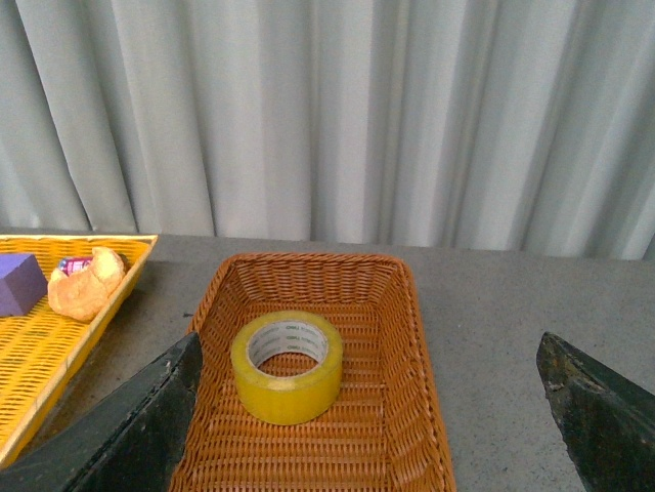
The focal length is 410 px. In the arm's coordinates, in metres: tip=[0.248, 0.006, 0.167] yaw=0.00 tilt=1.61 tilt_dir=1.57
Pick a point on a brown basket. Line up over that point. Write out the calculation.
Brown basket: pixel (404, 411)
Going straight down, the gripper lands: below the image
Gap right in the image ~ 0.057 m
Gap up in the image ~ 0.185 m
Image right, in the arm's axes = (cos(yaw), sin(yaw)) = (cos(0.00), sin(0.00)) = (1.000, 0.000)
Image up, in the arm's axes = (-sin(yaw), cos(yaw)) = (0.000, 1.000)
Move = gap right * image right + gap up * image up = 0.057 * (1.000, 0.000) + 0.185 * (0.000, 1.000) = (0.057, 0.185) m
Goal = tip + move = (0.248, 0.006) + (0.057, 0.185) = (0.305, 0.191) m
Length of the move = sqrt(0.057**2 + 0.185**2) = 0.194 m
Already lined up (within 0.02 m)? 0.194 >= 0.02, so no
